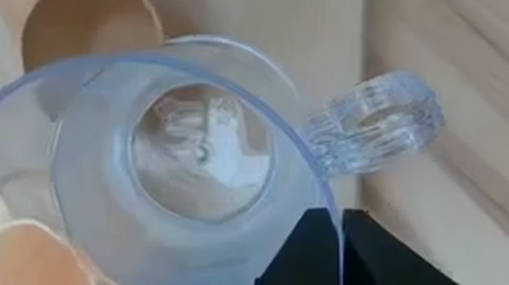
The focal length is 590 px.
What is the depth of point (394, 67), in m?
0.36
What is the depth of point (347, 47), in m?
0.32
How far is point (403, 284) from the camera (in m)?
0.07
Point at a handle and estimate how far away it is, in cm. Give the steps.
Pixel: (381, 121)
Edge pixels: (356, 88), (391, 159)
Apparent size = sqrt((391 - 356)^2 + (159 - 88)^2) = 79 px
True size: about 1.9 cm
Depth = focal length * true size / apparent size = 590 * 1.9 / 79 = 14.2 cm
